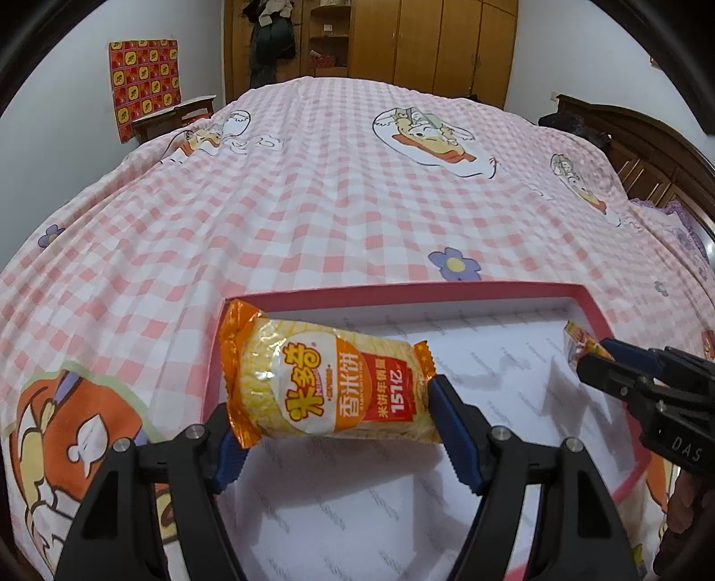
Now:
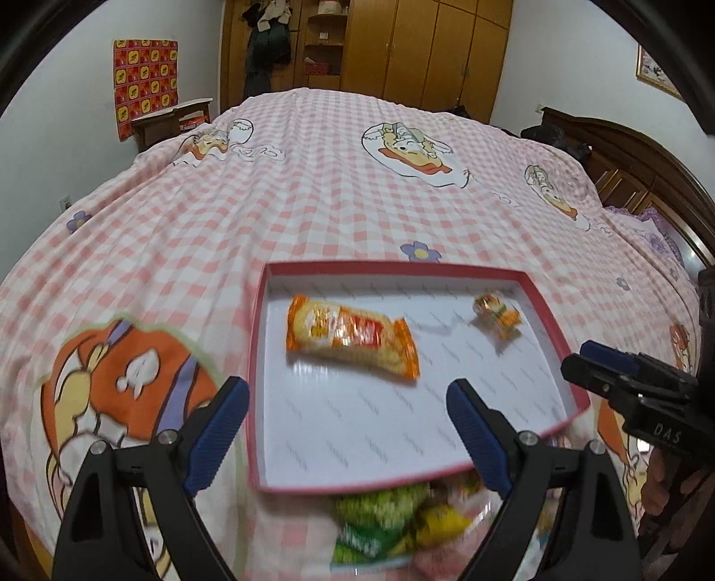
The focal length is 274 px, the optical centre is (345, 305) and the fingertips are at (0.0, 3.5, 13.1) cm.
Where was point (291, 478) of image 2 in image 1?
out of view
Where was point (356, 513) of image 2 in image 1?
out of view
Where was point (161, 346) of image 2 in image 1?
[110, 410]
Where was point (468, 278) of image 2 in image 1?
[518, 299]
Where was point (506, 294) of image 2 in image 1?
[561, 315]
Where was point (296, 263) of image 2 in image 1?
[279, 293]
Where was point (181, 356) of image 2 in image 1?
[131, 427]
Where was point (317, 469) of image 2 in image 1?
out of view
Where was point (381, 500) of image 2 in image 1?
out of view
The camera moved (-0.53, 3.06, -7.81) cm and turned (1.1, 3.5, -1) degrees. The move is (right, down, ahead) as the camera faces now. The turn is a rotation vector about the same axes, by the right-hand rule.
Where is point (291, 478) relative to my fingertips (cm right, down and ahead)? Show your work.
Same point in image 1: out of view, so can't triangulate
Depth by eye ≈ 14.7 cm
Right of the camera ≈ -3.5 cm
Down from the camera ≈ 11.1 cm
Offset = (right, down, depth) − fingertips = (-3.5, 11.1, 14.7) − (0.0, 3.5, 13.1) = (-3.5, 7.6, 1.6) cm
Between the fingers? no
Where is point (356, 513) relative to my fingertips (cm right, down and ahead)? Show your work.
Same point in image 1: out of view, so can't triangulate
Depth by eye ≈ 12.2 cm
Right of the camera ≈ 0.6 cm
Down from the camera ≈ 11.7 cm
Offset = (right, down, depth) − fingertips = (0.6, 11.7, 12.2) − (0.0, 3.5, 13.1) = (0.6, 8.2, -0.9) cm
Between the fingers? no
